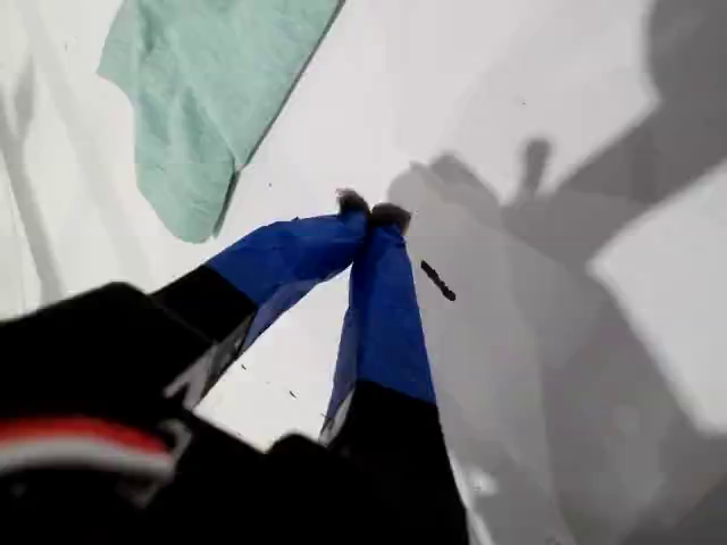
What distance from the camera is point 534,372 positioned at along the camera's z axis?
170 millimetres

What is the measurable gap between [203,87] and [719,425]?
24.1 centimetres

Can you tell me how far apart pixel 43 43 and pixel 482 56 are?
0.388 m

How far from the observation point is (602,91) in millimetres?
147

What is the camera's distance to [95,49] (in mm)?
356

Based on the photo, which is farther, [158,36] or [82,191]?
[82,191]

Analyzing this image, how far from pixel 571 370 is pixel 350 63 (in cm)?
13.3

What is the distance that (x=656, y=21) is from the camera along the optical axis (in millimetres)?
136

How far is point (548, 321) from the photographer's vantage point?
16.5cm

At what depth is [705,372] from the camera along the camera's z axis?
13.8cm

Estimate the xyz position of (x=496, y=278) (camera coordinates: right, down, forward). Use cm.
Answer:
(4.3, 0.2, 17.6)

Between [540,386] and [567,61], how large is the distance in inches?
3.69

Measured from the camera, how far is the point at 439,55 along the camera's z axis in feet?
0.593

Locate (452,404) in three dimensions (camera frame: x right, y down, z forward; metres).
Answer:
(0.032, 0.046, 0.194)

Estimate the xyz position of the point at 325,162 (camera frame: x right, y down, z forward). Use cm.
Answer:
(-1.4, -4.4, 22.5)

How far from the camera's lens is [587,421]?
0.526ft

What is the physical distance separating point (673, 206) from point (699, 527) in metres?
0.082

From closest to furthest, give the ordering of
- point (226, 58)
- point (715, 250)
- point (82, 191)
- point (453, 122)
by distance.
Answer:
point (715, 250), point (453, 122), point (226, 58), point (82, 191)

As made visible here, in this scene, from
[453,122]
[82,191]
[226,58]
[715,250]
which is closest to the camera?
[715,250]

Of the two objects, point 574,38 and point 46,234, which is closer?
point 574,38

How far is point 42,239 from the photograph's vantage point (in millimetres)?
481

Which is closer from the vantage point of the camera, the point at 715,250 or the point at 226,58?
the point at 715,250

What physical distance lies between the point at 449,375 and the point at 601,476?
0.182 feet
